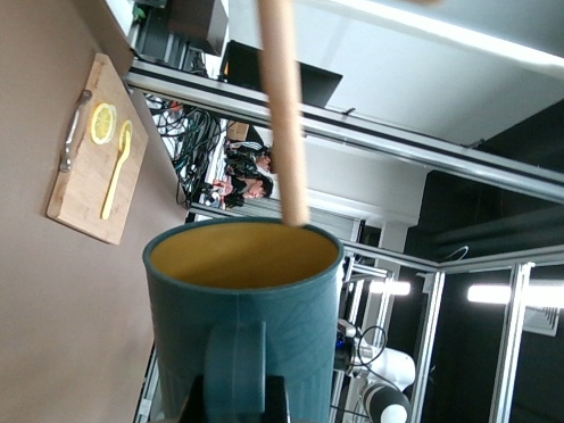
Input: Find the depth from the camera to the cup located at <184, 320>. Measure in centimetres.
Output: 14.9 centimetres
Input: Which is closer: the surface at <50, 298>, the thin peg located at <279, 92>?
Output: The thin peg located at <279, 92>
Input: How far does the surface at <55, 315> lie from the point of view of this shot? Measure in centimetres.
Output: 66.5 centimetres
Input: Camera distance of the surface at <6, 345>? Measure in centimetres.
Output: 52.4 centimetres
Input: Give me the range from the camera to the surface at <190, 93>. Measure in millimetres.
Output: 796 millimetres
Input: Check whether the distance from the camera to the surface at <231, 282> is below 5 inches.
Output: Nope
